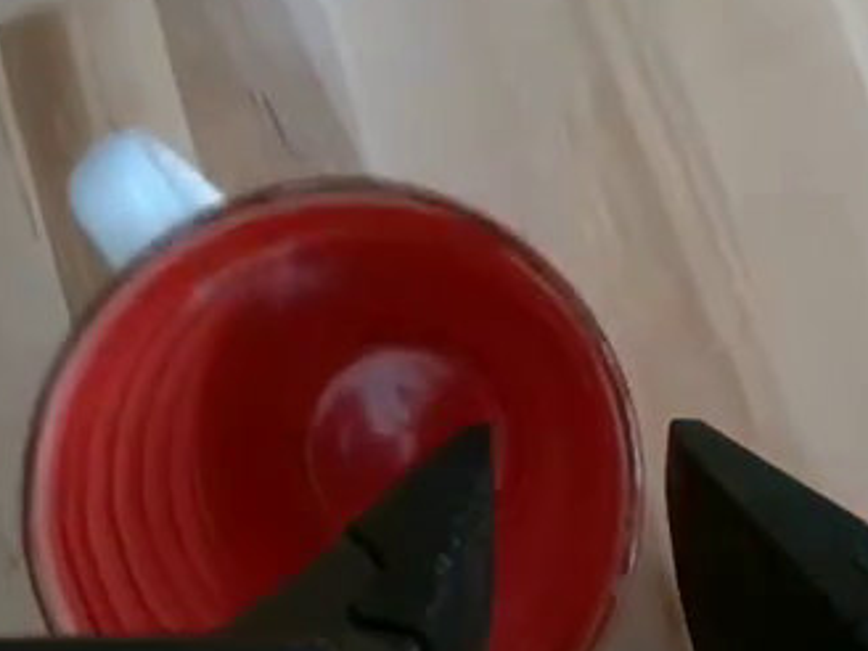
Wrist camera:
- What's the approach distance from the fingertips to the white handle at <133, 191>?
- Around 43 mm forward.
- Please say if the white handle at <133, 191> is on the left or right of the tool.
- Left, no doubt.
